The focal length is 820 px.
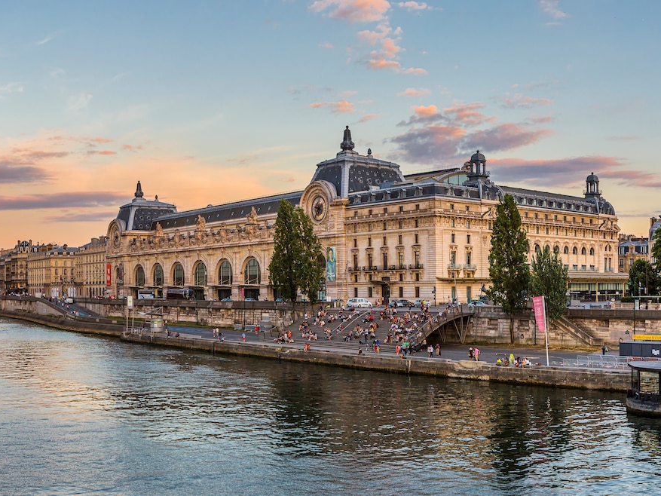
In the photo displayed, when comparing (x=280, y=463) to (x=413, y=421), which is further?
(x=413, y=421)

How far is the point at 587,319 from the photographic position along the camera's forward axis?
258 ft

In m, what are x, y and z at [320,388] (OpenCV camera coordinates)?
(-0.77, 11.01, 64.49)

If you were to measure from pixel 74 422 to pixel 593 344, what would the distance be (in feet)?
155

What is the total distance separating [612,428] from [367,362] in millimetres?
28372

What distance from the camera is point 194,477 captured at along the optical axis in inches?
1561

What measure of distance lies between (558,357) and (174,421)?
35.2 meters

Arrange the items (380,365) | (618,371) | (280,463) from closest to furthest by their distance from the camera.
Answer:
(280,463) → (618,371) → (380,365)

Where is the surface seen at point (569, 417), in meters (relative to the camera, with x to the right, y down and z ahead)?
(14.92, 10.57, 51.60)

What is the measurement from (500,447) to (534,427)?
526 cm

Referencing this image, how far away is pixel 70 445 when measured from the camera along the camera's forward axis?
46160 mm

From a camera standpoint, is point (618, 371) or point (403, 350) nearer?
point (618, 371)

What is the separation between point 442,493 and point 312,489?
231 inches

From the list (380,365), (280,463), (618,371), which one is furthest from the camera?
(380,365)

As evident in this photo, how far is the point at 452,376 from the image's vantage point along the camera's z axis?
6780 centimetres

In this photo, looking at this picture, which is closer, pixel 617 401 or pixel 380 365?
pixel 617 401

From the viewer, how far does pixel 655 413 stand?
51.0 meters

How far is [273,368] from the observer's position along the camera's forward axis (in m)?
77.4

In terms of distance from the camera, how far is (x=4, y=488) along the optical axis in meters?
38.2

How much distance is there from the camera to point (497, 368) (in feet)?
215

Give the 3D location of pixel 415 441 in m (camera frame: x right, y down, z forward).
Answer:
(4.77, 10.82, 46.15)

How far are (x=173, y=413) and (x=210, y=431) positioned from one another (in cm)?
682

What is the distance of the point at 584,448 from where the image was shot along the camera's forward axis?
44.2 meters
